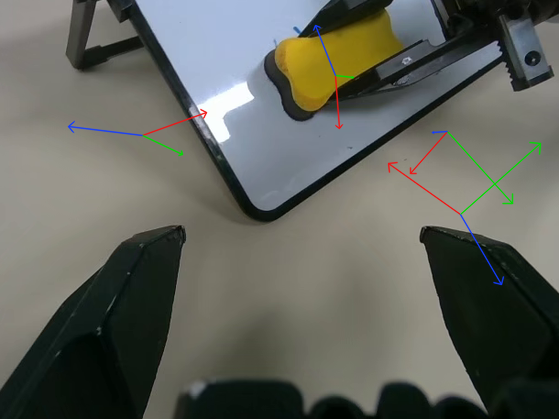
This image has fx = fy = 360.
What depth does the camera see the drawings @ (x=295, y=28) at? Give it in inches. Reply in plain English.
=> The distance from the camera to the drawings @ (x=295, y=28) comes out to 7.3 inches.
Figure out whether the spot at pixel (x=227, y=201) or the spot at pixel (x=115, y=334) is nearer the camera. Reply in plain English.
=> The nearer to the camera, of the spot at pixel (x=115, y=334) and the spot at pixel (x=227, y=201), is the spot at pixel (x=115, y=334).
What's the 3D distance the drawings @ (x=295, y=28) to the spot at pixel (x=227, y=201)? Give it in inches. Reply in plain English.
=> The real-world distance between the drawings @ (x=295, y=28) and the spot at pixel (x=227, y=201) is approximately 3.8 inches.
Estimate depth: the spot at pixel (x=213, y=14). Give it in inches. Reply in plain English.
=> The depth of the spot at pixel (x=213, y=14) is 6.5 inches.
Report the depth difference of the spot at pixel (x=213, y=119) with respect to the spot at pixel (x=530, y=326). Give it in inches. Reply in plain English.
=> The spot at pixel (x=213, y=119) sits deeper in the scene than the spot at pixel (x=530, y=326), by 3.8 inches.
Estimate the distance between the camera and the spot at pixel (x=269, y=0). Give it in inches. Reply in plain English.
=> The z-distance from the camera to the spot at pixel (x=269, y=0) is 7.1 inches.
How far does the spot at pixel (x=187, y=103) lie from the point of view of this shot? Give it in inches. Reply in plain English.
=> The spot at pixel (x=187, y=103) has a depth from the camera of 6.1 inches.
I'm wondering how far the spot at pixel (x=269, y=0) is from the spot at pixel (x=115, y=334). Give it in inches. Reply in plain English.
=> Straight-line distance, the spot at pixel (x=115, y=334) to the spot at pixel (x=269, y=0): 6.9 inches.
